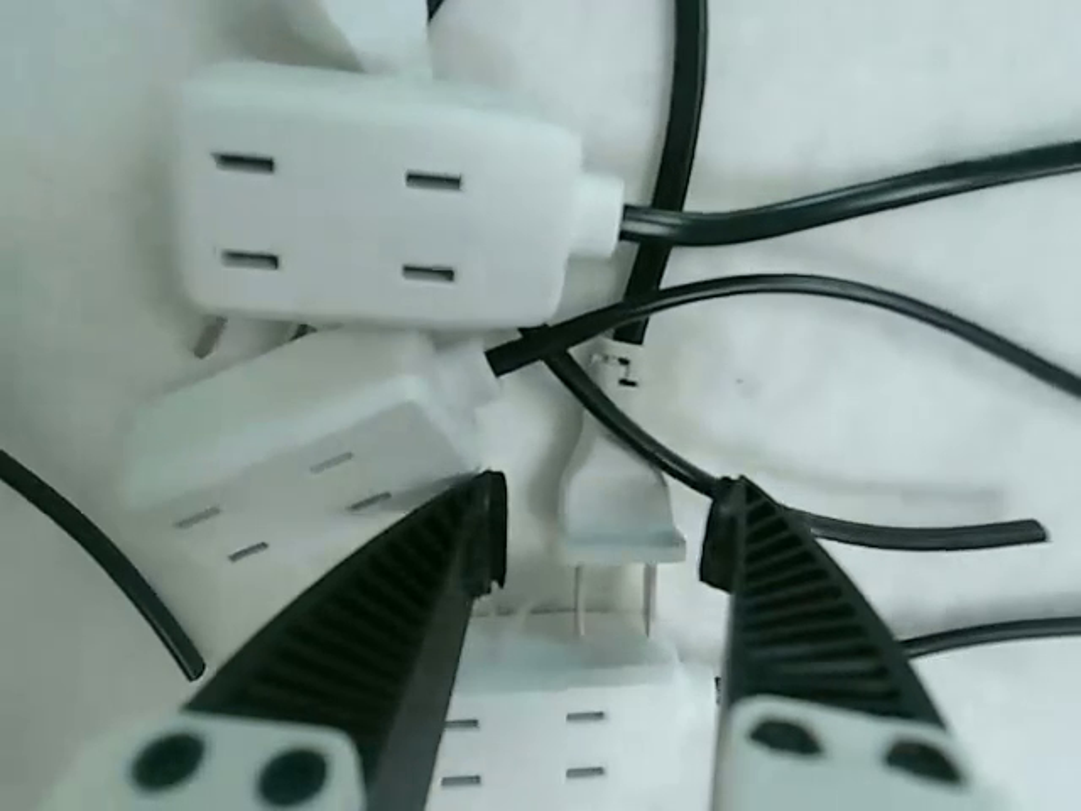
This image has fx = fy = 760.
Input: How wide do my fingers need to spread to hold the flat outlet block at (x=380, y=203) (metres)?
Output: Close to 0.030 m.
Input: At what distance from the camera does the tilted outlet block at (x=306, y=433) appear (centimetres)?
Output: 10.7 cm.
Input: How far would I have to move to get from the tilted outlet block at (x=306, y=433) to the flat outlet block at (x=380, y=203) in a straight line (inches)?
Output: Close to 1.4 in.
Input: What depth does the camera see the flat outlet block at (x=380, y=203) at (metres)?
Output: I'd estimate 0.094 m.
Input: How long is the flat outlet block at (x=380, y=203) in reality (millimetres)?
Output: I'd guess 56 mm.
